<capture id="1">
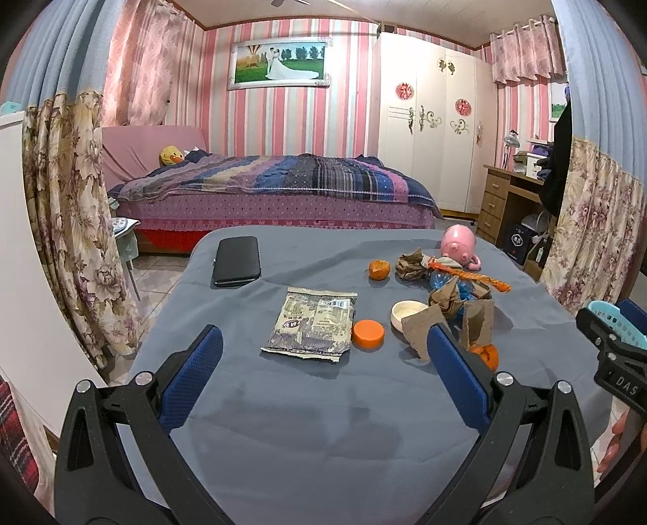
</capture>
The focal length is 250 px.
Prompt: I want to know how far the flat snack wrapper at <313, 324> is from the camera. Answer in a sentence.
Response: From the viewpoint of this photo, the flat snack wrapper at <313, 324> is 11.3 in away.

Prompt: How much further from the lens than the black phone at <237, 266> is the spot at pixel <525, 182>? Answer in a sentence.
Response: The extra depth of the spot at pixel <525, 182> over the black phone at <237, 266> is 45.2 in.

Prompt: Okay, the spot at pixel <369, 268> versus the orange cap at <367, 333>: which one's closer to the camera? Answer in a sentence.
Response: When the spot at pixel <369, 268> and the orange cap at <367, 333> are compared by distance to the camera, the closer is the orange cap at <367, 333>.

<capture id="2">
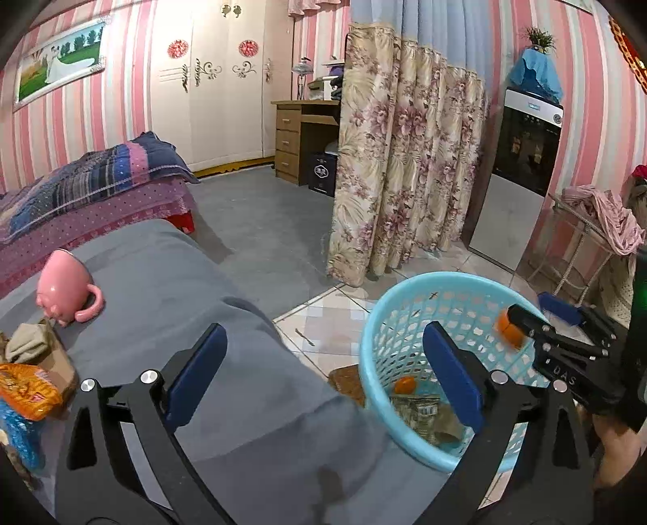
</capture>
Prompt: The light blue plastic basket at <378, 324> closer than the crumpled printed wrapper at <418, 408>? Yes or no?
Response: yes

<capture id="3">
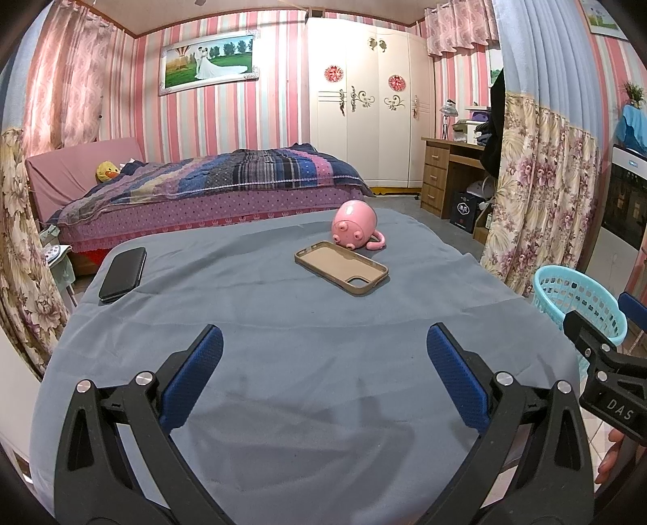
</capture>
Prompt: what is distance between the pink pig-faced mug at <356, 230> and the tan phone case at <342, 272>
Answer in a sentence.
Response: The segment joining the pink pig-faced mug at <356, 230> and the tan phone case at <342, 272> has a length of 3.5 in.

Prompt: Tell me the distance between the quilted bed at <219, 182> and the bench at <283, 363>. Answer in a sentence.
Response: distance from the quilted bed at <219, 182> to the bench at <283, 363> is roughly 47.3 in

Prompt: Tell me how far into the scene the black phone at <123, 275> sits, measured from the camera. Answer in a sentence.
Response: The scene depth at the black phone at <123, 275> is 13.2 in.

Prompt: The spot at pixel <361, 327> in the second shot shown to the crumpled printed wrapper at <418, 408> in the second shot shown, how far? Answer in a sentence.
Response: The distance of the spot at pixel <361, 327> in the second shot shown from the crumpled printed wrapper at <418, 408> in the second shot shown is about 20.4 in.

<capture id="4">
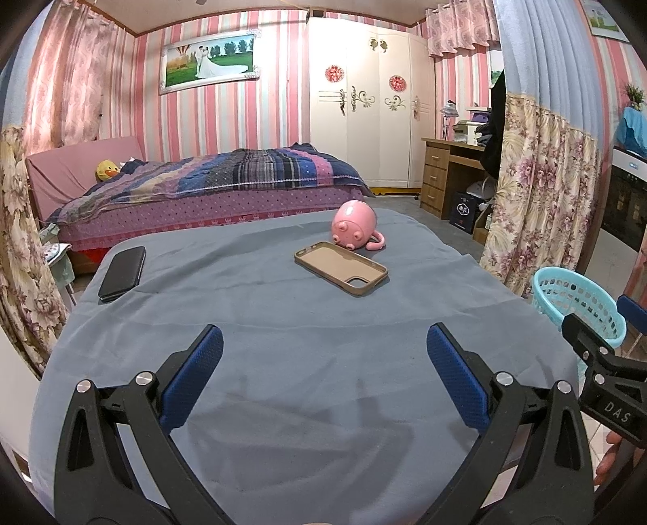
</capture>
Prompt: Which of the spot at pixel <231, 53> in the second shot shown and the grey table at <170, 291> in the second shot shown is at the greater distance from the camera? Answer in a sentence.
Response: In terms of distance to the camera, between the spot at pixel <231, 53> in the second shot shown and the grey table at <170, 291> in the second shot shown the larger belongs to the spot at pixel <231, 53> in the second shot shown.

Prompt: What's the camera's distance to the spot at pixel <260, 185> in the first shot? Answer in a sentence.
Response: Relative to the camera, the spot at pixel <260, 185> in the first shot sits at a depth of 51.2 in.

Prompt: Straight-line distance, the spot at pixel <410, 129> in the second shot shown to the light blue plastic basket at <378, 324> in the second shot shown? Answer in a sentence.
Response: Taking depth into account, the spot at pixel <410, 129> in the second shot shown and the light blue plastic basket at <378, 324> in the second shot shown are 28.2 in apart.

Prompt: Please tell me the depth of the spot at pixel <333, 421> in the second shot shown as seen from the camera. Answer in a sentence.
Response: The camera is separated from the spot at pixel <333, 421> in the second shot shown by 6.1 in.

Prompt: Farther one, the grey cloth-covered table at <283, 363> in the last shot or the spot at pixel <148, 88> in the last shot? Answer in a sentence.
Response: Of the grey cloth-covered table at <283, 363> in the last shot and the spot at pixel <148, 88> in the last shot, the one farther from the camera is the spot at pixel <148, 88> in the last shot.

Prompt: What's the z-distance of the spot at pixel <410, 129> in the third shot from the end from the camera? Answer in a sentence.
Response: Measured from the camera, the spot at pixel <410, 129> in the third shot from the end is 27.8 in away.

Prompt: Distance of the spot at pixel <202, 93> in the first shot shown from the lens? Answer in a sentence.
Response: Along the camera's viewing axis, the spot at pixel <202, 93> in the first shot shown is 102.5 in out.

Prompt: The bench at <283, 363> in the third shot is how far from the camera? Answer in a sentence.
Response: The depth of the bench at <283, 363> in the third shot is 9.1 in.

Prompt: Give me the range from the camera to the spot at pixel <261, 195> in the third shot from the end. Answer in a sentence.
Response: From the lens, the spot at pixel <261, 195> in the third shot from the end is about 74.1 in away.

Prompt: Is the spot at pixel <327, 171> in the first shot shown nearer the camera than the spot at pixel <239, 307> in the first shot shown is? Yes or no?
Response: no

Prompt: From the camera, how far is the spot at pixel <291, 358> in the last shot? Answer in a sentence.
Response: Along the camera's viewing axis, the spot at pixel <291, 358> in the last shot is 9.3 in out.

